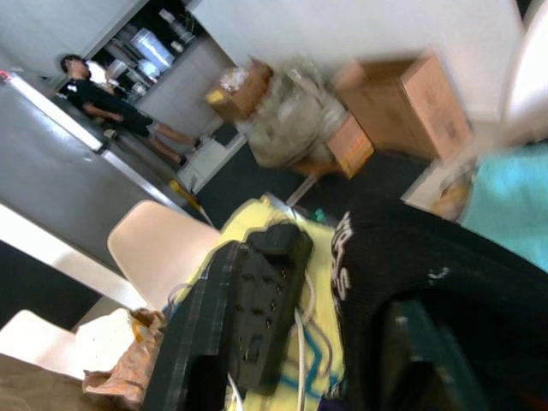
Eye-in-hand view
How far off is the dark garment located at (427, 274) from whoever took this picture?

7.7 centimeters

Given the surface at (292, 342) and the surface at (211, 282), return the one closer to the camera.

the surface at (211, 282)

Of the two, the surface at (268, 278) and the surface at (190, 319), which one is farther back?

the surface at (268, 278)

